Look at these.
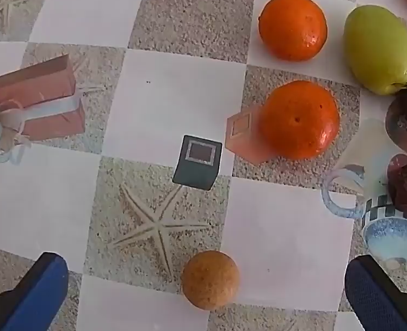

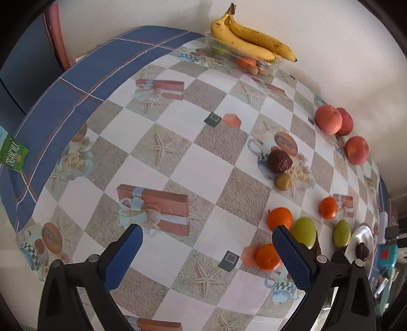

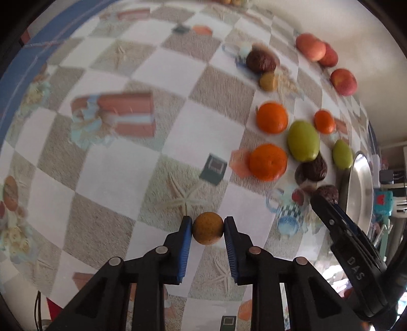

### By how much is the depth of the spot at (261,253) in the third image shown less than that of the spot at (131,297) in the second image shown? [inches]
2.6 in

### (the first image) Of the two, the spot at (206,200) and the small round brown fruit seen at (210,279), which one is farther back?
the spot at (206,200)

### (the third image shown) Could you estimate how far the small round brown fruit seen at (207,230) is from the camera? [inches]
around 4.3 in

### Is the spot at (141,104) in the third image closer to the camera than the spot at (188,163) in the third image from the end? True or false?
true

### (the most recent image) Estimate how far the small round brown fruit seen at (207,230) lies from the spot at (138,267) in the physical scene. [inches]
around 2.3 in

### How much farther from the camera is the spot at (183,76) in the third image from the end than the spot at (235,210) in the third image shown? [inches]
1.0 in

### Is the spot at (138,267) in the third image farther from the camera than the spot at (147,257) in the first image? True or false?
false

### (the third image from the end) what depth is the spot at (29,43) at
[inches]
around 6.9 in

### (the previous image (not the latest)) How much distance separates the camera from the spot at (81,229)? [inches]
around 5.9 in

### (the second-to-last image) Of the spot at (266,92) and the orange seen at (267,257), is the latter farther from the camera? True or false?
false

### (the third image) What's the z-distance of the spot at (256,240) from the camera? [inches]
around 5.9 in

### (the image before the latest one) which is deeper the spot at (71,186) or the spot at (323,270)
the spot at (71,186)

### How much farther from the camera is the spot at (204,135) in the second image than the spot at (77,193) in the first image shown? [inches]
2.3 in

